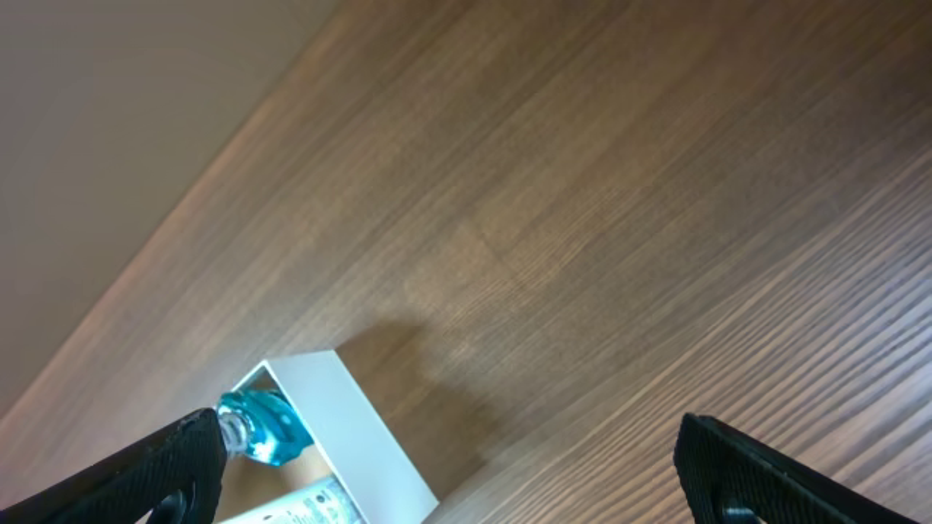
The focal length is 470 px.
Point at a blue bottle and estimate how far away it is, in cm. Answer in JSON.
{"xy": [267, 435], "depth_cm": 35.6}
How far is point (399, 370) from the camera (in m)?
0.468
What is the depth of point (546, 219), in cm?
43.8
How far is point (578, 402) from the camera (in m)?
0.412
